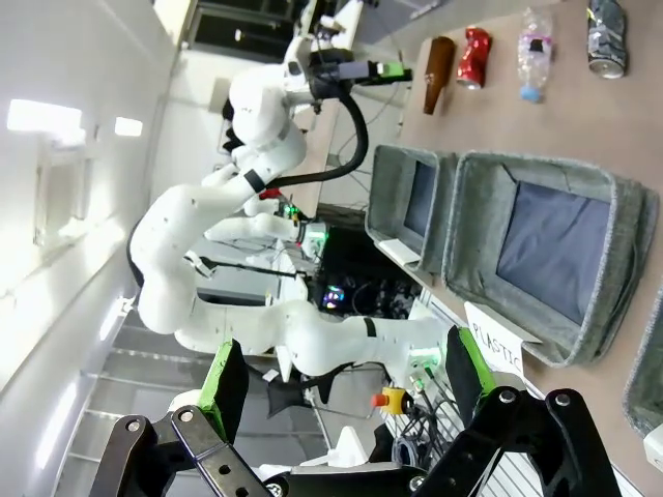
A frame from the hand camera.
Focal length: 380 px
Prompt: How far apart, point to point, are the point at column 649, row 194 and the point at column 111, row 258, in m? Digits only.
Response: 4.73

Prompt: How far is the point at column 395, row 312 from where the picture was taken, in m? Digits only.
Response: 2.56

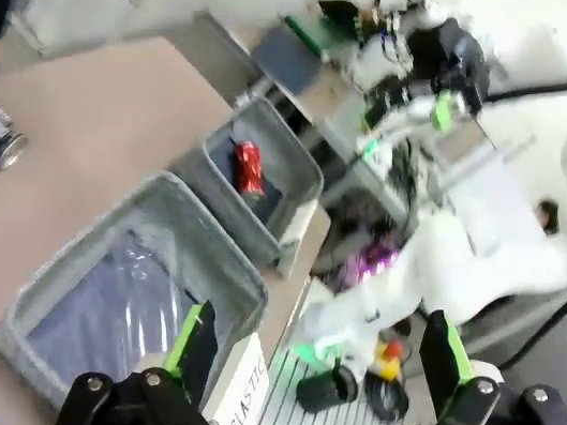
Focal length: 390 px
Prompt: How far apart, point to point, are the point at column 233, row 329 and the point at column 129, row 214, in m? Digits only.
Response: 0.21

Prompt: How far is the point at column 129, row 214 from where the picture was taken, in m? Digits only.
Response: 0.47

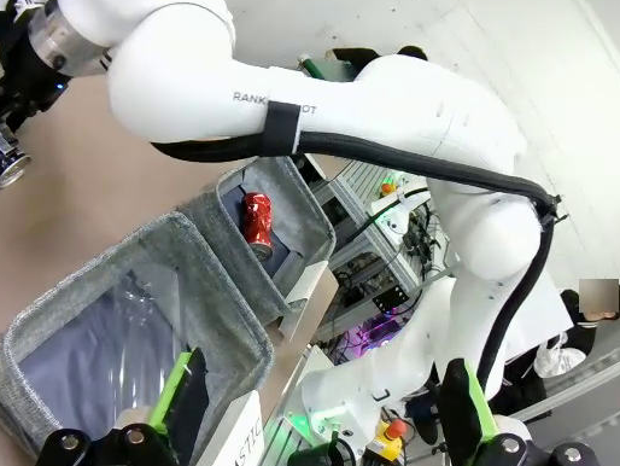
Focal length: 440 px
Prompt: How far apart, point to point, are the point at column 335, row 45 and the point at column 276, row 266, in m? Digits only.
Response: 2.69

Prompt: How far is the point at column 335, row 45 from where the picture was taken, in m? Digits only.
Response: 3.05

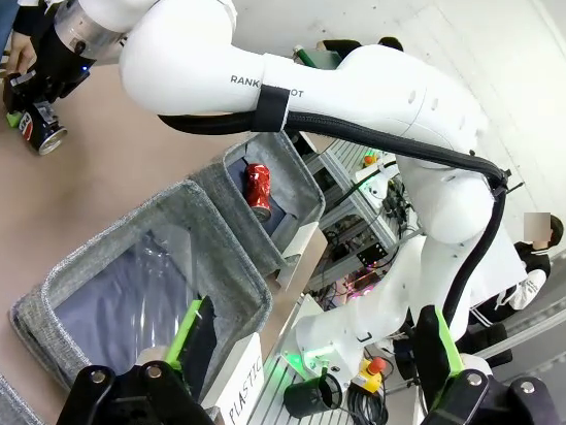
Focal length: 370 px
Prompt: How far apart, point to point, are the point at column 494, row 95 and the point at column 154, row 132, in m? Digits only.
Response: 2.90

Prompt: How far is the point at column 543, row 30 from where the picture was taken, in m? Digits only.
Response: 2.21

